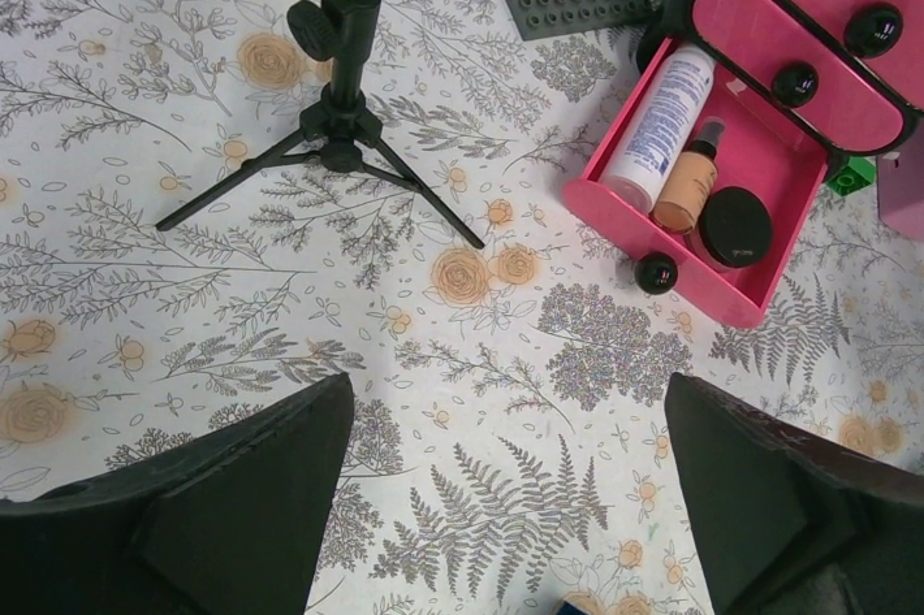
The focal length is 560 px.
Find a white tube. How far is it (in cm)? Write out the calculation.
Position in the image: (665, 117)
Edges: (635, 111), (686, 138)
Span in pixels = √((686 − 635)² + (138 − 111)²) = 58 px
True span ≈ 4.2 cm
Distance = focal length × true span / span in pixels = 560 × 4.2 / 58 = 40.6 cm
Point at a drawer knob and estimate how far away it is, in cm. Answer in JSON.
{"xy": [872, 33], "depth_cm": 32.8}
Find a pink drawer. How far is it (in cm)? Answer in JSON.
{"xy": [853, 126], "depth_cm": 41.1}
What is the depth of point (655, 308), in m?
0.43
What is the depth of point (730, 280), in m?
0.45
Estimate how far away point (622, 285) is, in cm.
41.9
